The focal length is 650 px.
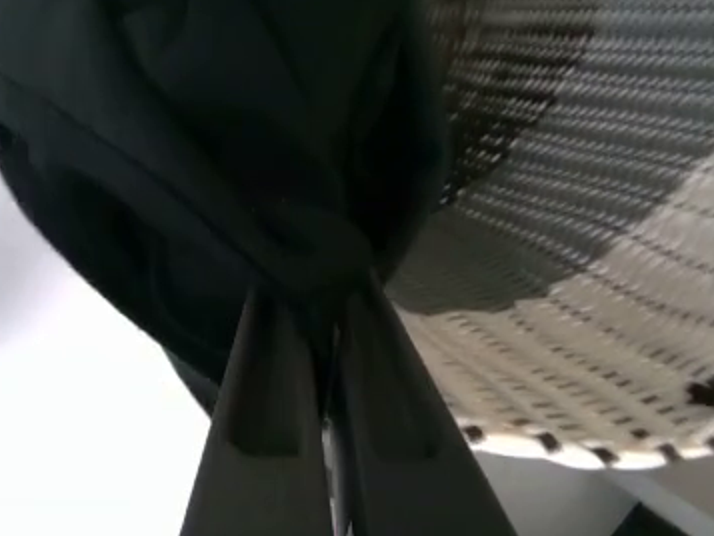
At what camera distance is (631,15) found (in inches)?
22.95

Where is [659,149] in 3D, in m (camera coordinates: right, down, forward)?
(0.217, -0.088, 0.516)

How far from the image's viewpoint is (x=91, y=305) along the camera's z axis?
59.9 cm

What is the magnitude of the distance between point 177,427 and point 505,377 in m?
0.47

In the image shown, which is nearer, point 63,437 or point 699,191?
point 699,191

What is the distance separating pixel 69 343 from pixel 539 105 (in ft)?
1.61

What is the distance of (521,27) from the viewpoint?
2.073 feet

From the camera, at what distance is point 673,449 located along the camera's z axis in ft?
0.97

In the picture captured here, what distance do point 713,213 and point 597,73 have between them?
19.3cm

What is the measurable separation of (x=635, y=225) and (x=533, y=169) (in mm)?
116

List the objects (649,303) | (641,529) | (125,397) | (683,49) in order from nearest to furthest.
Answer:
(649,303)
(683,49)
(125,397)
(641,529)

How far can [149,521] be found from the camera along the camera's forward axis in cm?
72.6

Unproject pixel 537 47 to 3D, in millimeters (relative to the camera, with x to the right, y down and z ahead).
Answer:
(160, -202, 625)

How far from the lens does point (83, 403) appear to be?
632 mm

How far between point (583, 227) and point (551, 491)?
734mm

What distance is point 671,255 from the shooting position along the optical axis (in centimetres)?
43.6

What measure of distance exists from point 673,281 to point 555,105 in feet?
0.78

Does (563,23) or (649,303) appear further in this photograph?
(563,23)

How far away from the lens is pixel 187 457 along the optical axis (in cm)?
71.9

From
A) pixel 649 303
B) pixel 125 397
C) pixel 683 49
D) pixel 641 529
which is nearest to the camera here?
pixel 649 303

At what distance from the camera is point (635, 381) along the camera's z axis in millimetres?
348

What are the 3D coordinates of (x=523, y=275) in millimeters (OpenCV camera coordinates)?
(109, 4, 462)

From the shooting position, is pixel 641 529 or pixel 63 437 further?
pixel 641 529
